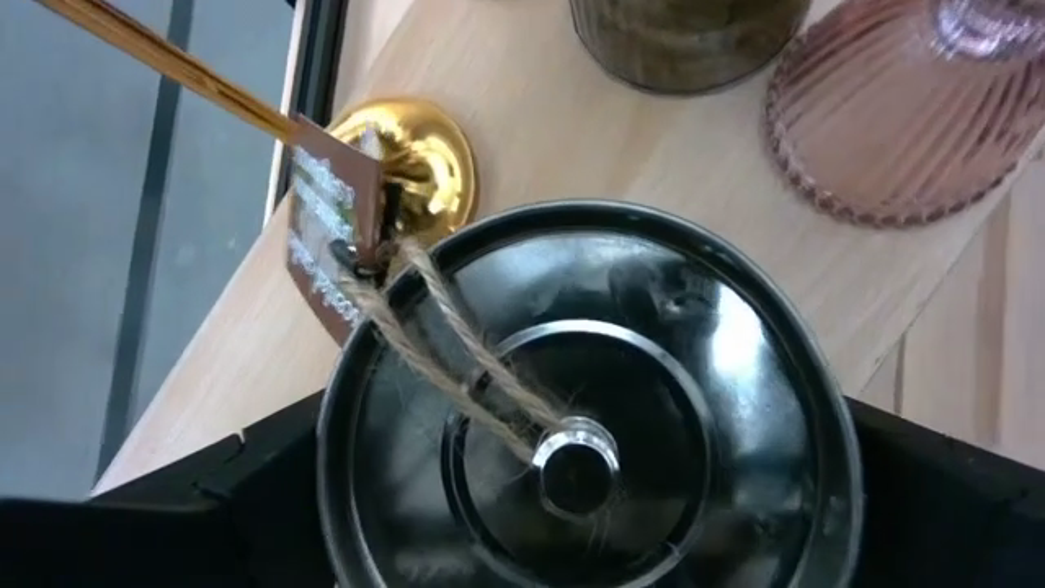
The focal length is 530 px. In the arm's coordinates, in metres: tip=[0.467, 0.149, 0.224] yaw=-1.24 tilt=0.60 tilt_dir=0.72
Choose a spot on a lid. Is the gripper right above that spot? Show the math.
Lid: at (688, 487)
Where the gripper would land: (575, 391)
Error right in the picture ≈ 0.021 m
Error up in the picture ≈ -0.013 m
Picture right, in the arm's axes = (cos(yaw), sin(yaw)) = (cos(-1.24), sin(-1.24)) = (0.325, -0.946)
Picture up, in the arm's axes = (-sin(yaw), cos(yaw)) = (0.946, 0.325)
Move = error right × picture right + error up × picture up = 0.021 × (0.325, -0.946) + (-0.013) × (0.946, 0.325) = (-0.005, -0.024) m
New position = tip + move = (0.467, 0.149) + (-0.005, -0.024) = (0.462, 0.125) m
Distance to move = √((-0.005)² + (-0.024)²) = 0.025 m
Lined up (within 0.02 m)? 0.025 ≥ 0.02, so no
